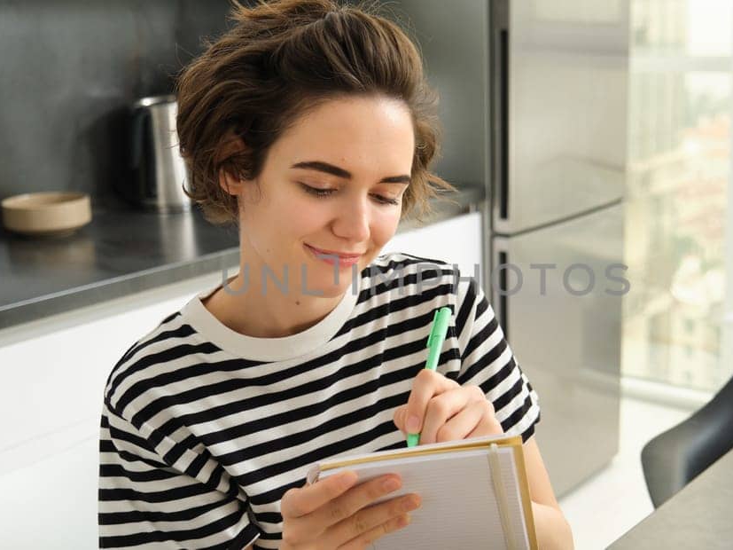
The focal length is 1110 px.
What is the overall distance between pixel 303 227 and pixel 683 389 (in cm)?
272

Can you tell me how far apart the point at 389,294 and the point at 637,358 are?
2532 millimetres

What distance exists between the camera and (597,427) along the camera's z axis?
2.93 meters

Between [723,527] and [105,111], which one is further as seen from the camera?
[105,111]

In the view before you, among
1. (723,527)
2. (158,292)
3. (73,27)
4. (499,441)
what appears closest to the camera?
(499,441)

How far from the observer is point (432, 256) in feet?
8.11

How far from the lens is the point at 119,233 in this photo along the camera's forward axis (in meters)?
2.24

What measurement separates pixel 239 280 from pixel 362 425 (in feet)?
0.67

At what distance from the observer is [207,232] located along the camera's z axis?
7.21 feet

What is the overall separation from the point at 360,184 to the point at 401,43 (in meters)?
0.18

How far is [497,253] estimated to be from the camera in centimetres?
259

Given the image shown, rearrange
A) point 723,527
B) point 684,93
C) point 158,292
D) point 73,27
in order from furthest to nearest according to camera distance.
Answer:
1. point 684,93
2. point 73,27
3. point 158,292
4. point 723,527

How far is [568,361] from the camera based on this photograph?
110 inches

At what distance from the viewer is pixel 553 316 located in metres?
2.71

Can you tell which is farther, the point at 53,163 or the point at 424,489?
the point at 53,163

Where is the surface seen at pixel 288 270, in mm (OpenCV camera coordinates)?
(-79, -5, 1129)

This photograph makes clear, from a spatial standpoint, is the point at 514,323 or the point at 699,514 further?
the point at 514,323

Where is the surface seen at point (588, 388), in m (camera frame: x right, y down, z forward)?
(0.58, 0.30, 2.87)

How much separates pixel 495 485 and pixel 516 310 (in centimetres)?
171

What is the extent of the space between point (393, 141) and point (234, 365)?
284mm

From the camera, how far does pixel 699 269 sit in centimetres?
342

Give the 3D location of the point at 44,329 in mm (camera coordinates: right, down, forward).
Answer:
(-499, 85, 1750)

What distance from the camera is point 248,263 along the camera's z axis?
3.84ft
